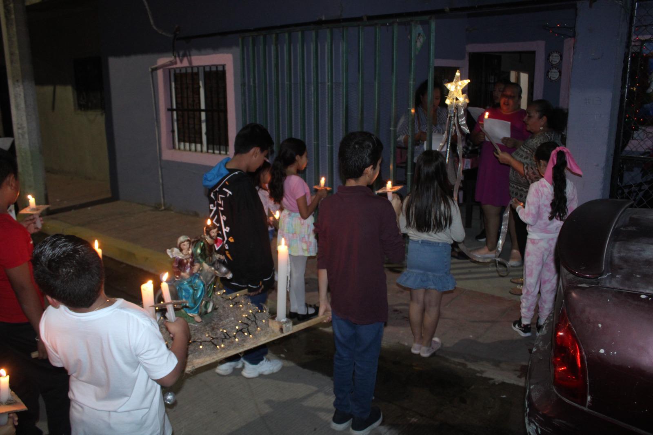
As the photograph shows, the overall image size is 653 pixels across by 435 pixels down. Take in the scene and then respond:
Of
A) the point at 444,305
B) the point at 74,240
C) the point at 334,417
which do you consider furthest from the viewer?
the point at 444,305

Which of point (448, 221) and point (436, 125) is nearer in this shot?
point (448, 221)

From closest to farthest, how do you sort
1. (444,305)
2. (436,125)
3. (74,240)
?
(74,240), (444,305), (436,125)

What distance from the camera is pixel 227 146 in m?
8.80

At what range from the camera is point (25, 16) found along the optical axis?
31.2ft

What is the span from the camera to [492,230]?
659cm

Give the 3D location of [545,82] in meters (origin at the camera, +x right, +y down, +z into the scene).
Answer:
(3.57, -2.21, 8.62)

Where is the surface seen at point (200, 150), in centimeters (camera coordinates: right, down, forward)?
(-220, -117, 923)

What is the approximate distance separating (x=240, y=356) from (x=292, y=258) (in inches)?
42.1

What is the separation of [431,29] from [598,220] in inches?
132

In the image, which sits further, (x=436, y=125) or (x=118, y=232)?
(x=118, y=232)

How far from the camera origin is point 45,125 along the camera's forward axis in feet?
47.8

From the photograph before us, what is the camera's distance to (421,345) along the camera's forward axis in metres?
4.40

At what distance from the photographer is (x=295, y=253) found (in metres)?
4.82

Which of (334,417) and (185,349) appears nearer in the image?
(185,349)

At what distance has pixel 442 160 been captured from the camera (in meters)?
3.88

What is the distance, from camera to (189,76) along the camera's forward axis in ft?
30.3

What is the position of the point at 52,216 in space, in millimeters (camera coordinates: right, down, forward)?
(-5050, -19, 9734)

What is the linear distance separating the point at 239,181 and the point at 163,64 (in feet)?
21.6

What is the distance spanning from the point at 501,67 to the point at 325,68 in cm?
448

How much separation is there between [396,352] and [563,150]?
214cm

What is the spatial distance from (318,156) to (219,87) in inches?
101

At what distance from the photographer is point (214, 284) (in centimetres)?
326
